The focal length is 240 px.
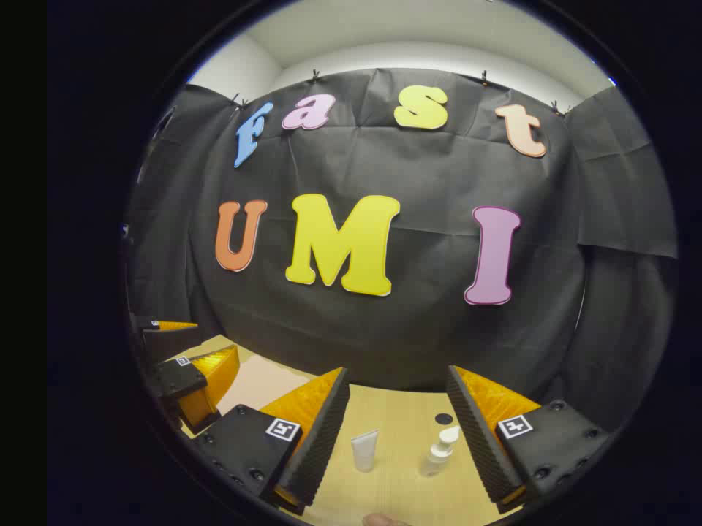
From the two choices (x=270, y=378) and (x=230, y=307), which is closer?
(x=270, y=378)

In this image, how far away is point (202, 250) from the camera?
95.0cm

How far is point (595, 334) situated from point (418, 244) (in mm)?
761

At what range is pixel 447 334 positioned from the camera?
651 mm

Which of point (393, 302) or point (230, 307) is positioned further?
point (230, 307)

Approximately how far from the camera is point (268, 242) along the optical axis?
32.65 inches

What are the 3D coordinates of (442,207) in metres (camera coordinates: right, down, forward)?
(0.258, -0.187, 0.644)

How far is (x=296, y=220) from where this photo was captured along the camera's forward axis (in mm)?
795

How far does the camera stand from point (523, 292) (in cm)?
59.9

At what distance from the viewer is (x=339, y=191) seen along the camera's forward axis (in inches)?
28.76

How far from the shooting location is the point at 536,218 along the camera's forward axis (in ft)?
1.904

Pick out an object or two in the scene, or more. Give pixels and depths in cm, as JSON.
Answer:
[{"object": "small white squeeze tube", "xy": [364, 448], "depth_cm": 30.4}]

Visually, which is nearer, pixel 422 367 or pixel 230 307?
pixel 422 367

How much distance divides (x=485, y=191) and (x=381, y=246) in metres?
0.372

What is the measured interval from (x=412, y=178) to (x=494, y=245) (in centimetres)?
33.1

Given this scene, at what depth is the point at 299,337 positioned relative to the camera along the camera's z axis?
2.605 feet

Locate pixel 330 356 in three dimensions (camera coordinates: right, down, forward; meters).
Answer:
(-0.079, 0.357, 0.767)

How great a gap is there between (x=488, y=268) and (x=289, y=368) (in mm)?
776
